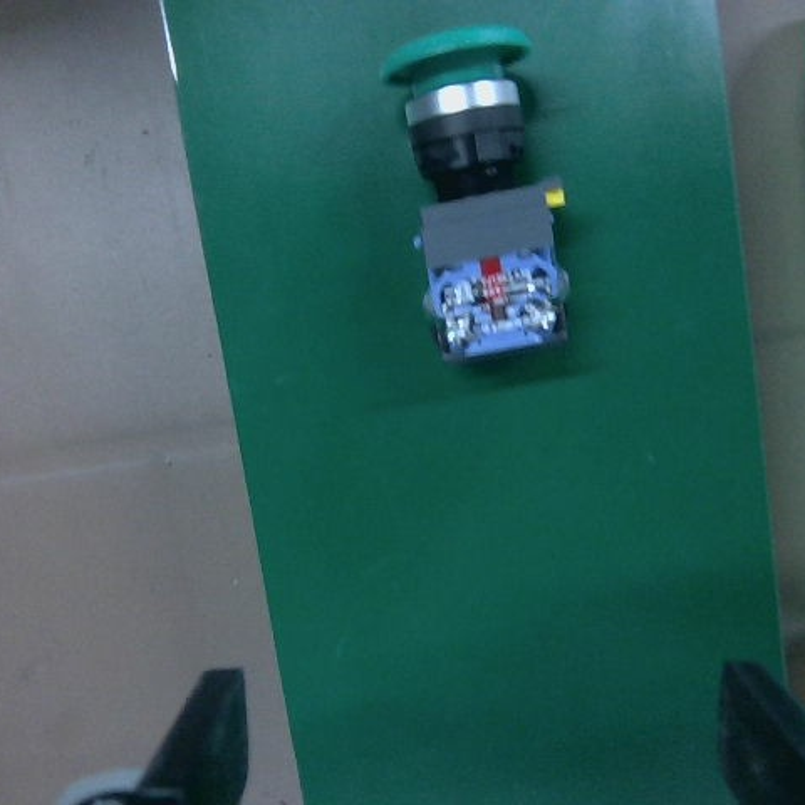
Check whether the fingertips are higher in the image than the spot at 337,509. No
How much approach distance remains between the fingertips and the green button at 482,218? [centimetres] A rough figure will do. 5 cm
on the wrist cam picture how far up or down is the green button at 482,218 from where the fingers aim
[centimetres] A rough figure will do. Up 10 cm
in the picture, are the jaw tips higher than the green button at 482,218 No
